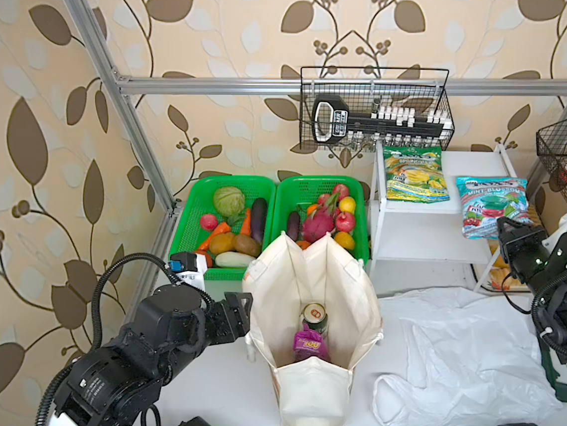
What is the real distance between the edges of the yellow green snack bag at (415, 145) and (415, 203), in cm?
16.7
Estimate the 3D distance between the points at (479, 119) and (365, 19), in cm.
41.9
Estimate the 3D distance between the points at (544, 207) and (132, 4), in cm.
123.3
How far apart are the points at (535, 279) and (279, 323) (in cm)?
54.2
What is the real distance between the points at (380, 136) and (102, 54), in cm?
68.5
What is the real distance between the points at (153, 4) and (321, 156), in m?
0.550
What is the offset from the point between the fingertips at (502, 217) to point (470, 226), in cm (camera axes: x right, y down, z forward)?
-5.9, 1.7, 0.6
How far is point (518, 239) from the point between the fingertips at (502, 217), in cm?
10.8
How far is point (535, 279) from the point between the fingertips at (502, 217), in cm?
16.8
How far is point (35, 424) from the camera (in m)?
0.379
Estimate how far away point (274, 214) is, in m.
1.073
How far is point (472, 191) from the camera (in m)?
0.743
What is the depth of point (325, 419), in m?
0.779
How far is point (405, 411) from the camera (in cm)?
81.3
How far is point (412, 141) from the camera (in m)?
0.886
